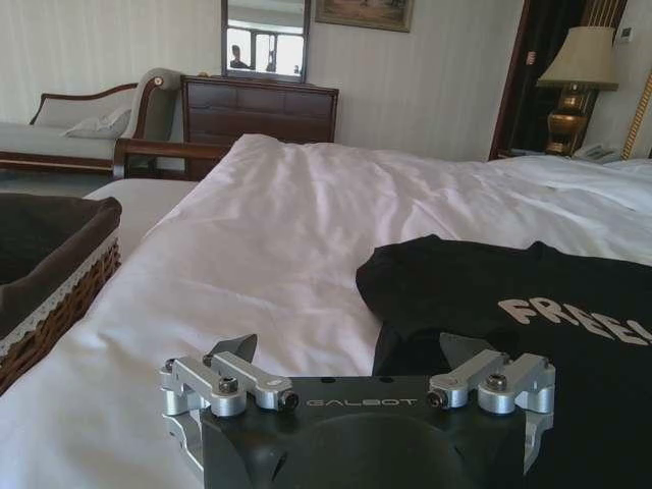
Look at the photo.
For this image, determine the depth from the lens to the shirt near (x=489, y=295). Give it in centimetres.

About 44.9 cm.

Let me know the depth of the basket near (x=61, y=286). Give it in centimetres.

About 37.2 cm.

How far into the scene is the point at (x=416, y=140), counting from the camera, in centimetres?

About 365.7 cm.

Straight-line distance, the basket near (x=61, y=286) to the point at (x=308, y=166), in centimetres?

About 85.5 cm.

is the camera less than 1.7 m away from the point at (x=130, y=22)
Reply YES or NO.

NO.

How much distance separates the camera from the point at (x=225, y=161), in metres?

About 1.094 m.

